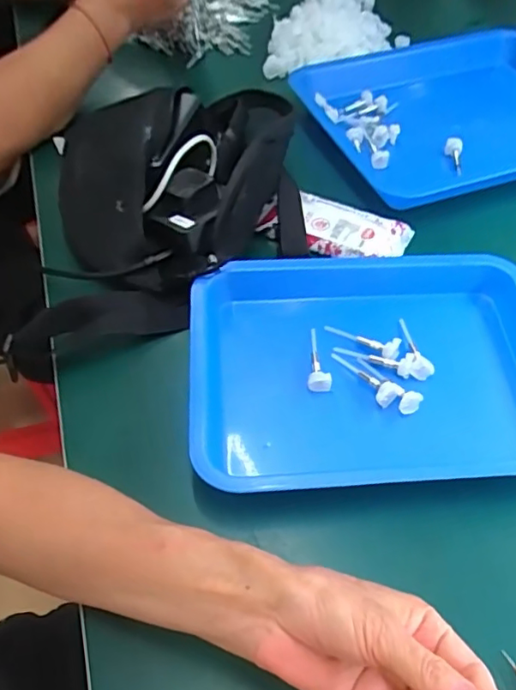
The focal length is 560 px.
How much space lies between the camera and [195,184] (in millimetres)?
548

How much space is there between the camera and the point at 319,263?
0.513m

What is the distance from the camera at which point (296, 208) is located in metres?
0.593

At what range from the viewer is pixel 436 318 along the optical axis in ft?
1.715

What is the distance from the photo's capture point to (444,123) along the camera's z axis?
72.9cm

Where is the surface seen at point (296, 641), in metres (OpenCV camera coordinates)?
(0.018, 0.145, 0.247)

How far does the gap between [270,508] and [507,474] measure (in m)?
0.163

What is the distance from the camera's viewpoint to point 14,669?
46.0cm

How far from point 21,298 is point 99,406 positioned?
0.397m

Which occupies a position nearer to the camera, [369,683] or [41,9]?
[369,683]

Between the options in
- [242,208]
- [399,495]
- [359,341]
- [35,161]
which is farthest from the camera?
[35,161]

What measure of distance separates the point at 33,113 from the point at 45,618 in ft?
1.617

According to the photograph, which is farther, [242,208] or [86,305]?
[242,208]

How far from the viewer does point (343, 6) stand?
0.878 m

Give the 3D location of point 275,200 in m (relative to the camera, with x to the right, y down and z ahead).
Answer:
(0.022, -0.131, 0.617)

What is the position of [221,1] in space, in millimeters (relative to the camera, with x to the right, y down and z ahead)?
(-40, -443, 923)

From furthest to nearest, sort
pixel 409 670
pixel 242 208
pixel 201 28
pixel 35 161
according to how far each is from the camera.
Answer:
pixel 201 28 → pixel 35 161 → pixel 242 208 → pixel 409 670

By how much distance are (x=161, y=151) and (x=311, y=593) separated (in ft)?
1.471

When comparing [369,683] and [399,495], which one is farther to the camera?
[399,495]

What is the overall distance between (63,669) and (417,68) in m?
0.784

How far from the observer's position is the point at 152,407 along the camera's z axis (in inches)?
18.54

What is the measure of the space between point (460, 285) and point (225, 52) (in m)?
0.500

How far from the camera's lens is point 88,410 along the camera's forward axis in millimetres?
461
